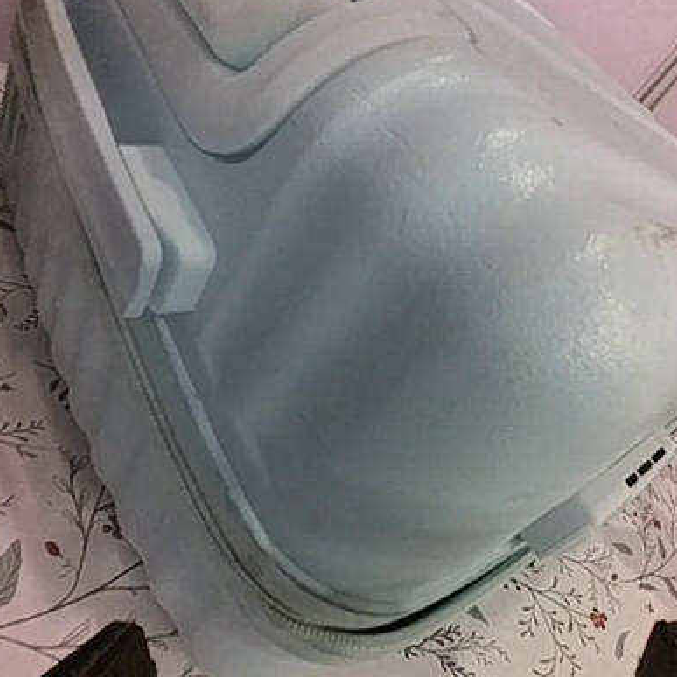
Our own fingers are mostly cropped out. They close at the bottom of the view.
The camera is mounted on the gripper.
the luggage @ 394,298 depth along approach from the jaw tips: 1.4 inches
